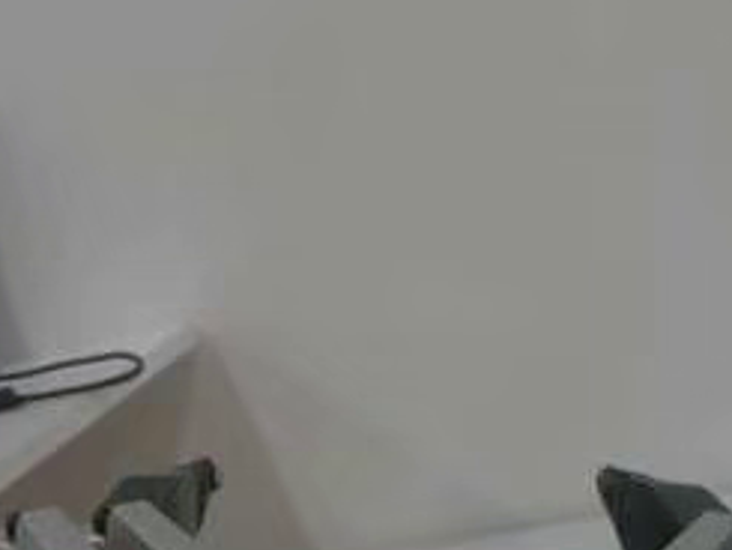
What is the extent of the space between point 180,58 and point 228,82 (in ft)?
0.139

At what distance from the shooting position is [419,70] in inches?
27.82

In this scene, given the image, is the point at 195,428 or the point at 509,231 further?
the point at 195,428

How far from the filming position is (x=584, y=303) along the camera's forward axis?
27.90 inches

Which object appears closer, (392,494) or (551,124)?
(551,124)

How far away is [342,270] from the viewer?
2.436 ft

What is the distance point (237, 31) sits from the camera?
2.398ft

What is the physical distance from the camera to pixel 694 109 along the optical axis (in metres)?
0.672

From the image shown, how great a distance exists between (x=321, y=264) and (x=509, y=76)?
0.645 ft

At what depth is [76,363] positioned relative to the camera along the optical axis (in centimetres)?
67.5

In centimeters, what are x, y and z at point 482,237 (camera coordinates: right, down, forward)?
(8.5, -2.8, 71.7)

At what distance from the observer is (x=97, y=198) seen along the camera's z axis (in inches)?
30.54

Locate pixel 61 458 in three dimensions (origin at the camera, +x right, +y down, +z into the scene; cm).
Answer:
(-25.2, 15.1, 82.1)

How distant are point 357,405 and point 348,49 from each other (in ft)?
0.876

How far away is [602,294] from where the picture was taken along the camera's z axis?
705mm

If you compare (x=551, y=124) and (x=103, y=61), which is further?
(x=103, y=61)

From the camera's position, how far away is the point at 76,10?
755 millimetres

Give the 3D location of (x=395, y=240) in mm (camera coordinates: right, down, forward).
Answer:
(22, -26, 731)

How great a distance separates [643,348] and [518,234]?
0.121 metres

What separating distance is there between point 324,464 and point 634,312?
26.4cm

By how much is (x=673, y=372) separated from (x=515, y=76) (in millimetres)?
239
